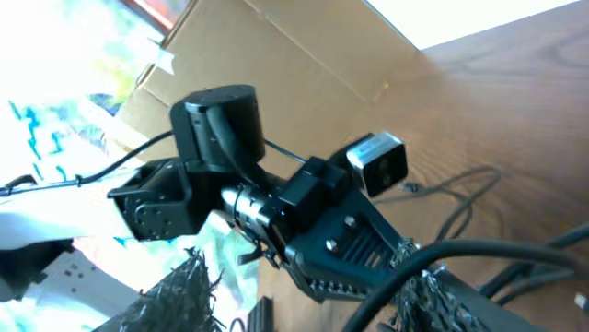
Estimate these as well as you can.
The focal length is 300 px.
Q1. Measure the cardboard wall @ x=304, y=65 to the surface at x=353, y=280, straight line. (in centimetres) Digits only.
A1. 80.7

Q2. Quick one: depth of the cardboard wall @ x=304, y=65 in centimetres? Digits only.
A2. 89.3

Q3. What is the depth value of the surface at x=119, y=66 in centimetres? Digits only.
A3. 87.0

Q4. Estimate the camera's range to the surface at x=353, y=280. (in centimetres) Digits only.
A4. 17.3

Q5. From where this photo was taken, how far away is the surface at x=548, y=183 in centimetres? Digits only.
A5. 29.5

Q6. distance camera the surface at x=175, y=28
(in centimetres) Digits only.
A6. 84.8

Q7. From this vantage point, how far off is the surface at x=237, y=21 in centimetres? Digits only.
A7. 85.0

